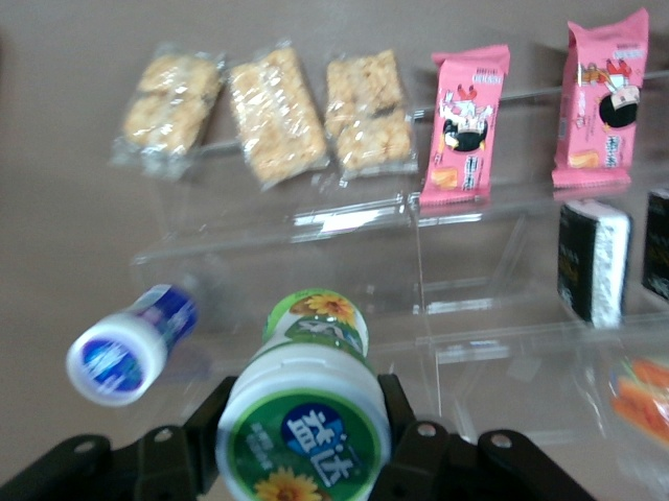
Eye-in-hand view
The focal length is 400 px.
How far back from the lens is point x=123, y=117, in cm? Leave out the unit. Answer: 38.6
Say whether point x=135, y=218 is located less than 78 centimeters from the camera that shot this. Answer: yes
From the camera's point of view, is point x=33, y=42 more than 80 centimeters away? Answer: no
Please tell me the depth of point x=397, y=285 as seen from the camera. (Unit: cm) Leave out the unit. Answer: 41.0
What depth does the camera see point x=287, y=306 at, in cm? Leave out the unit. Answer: 19.0
